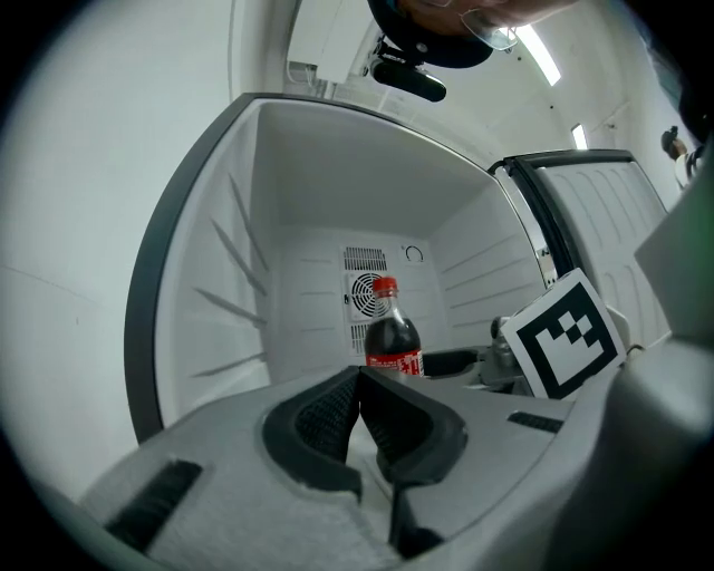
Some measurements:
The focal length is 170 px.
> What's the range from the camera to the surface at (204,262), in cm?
About 7.0 cm
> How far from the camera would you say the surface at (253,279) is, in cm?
About 15.8 cm
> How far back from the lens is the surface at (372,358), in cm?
About 15.8 cm
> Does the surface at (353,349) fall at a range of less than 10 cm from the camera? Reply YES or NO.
NO
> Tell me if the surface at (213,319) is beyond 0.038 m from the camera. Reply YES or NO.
YES
